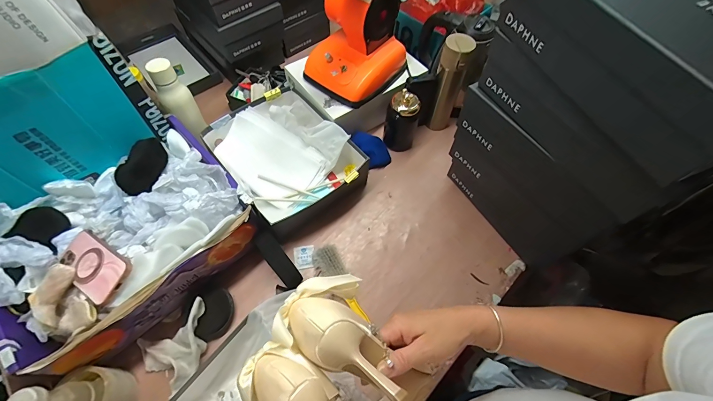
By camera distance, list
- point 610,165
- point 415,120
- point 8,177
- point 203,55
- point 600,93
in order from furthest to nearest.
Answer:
point 203,55
point 415,120
point 8,177
point 610,165
point 600,93

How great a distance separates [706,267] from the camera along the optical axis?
0.65 metres

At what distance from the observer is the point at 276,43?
3.079 ft

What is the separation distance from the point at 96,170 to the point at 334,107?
1.616 feet

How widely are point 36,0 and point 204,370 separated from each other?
0.60 m

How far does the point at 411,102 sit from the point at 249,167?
15.66 inches

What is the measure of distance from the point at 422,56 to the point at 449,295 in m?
0.63

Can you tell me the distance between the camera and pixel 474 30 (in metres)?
0.72

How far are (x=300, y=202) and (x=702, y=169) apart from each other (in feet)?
2.06

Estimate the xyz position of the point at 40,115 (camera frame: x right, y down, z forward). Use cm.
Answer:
(-49.7, -13.3, 51.2)

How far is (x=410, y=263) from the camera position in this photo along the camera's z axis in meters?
0.69

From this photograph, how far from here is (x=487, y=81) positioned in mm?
518

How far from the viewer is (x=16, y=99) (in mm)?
477

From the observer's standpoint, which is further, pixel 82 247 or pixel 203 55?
pixel 203 55

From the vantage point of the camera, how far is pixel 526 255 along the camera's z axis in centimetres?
68.5

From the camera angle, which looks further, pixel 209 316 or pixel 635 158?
pixel 209 316

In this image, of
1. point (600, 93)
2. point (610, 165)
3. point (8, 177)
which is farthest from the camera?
point (8, 177)

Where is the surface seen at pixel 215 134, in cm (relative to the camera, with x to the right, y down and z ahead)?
(-33.9, -15.8, 78.3)

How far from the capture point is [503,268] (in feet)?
2.24

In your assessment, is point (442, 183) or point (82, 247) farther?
point (442, 183)

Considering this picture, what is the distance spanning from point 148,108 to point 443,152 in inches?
25.68

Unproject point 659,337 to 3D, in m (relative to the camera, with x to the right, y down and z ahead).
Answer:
(0.310, 0.140, 0.333)

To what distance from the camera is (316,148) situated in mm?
758
